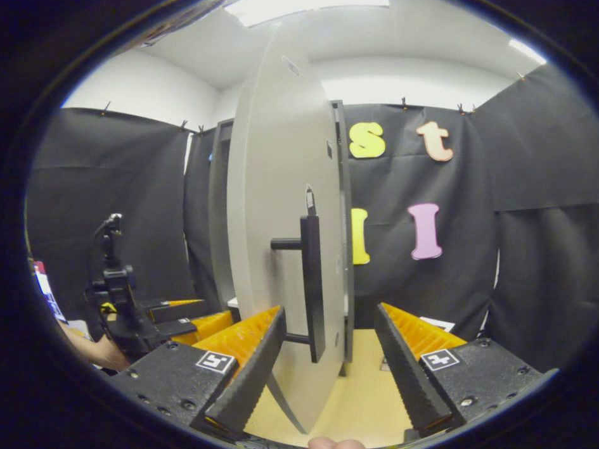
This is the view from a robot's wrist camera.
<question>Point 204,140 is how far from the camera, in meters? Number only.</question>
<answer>0.926</answer>
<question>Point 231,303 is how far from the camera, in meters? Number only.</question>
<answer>0.474</answer>
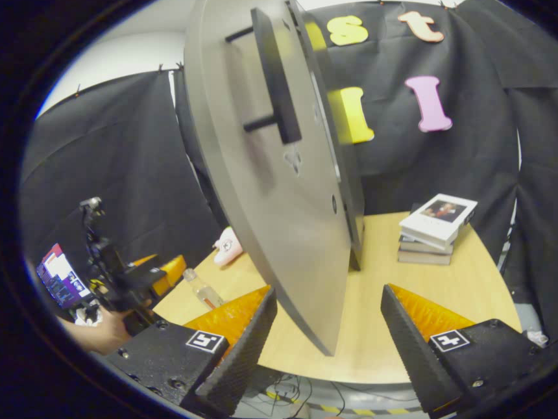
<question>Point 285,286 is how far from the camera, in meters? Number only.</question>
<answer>0.161</answer>
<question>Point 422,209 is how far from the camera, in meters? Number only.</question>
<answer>0.489</answer>
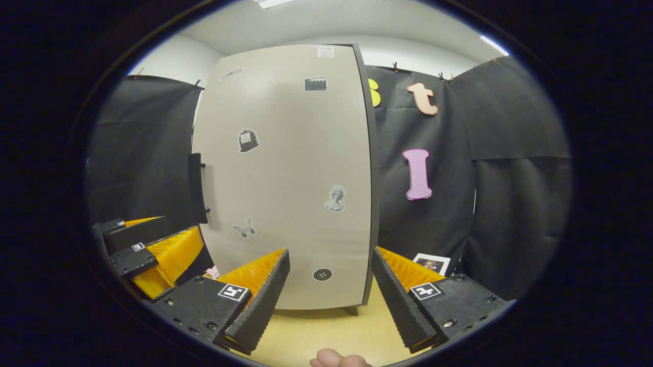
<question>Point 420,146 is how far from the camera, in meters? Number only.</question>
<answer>0.740</answer>
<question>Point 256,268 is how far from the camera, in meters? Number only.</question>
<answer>0.104</answer>
